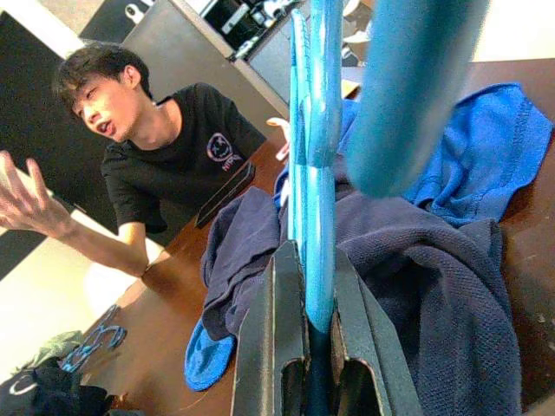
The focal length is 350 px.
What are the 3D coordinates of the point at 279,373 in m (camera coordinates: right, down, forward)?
(0.001, 0.030, 0.062)

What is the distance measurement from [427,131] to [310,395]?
0.186 feet

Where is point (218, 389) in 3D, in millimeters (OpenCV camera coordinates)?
(-48, 170, 315)

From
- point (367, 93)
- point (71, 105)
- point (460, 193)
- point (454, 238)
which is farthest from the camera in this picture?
point (71, 105)

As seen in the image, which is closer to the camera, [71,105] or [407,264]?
[407,264]

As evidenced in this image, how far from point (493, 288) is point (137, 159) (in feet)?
3.08

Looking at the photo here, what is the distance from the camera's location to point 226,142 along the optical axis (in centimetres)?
97.2

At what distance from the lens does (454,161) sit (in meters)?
0.24

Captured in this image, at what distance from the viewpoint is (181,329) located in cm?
47.1

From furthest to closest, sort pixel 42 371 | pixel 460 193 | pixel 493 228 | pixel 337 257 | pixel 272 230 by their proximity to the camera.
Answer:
pixel 42 371
pixel 272 230
pixel 460 193
pixel 493 228
pixel 337 257

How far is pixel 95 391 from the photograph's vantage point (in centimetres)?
50.7

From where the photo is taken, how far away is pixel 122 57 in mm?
794

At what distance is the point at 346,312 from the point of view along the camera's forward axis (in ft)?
0.24

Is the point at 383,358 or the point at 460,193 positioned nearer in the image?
the point at 383,358

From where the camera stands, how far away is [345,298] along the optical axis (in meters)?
0.08

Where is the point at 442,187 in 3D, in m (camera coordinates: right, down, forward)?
(0.114, -0.010, 0.232)

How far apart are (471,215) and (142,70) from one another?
82.5 centimetres

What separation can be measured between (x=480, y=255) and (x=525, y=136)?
125 mm

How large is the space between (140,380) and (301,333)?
480 mm

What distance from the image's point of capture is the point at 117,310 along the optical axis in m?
0.84

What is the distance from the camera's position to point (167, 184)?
0.98 m

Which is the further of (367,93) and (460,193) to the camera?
(460,193)

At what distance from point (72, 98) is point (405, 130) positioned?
2.867ft
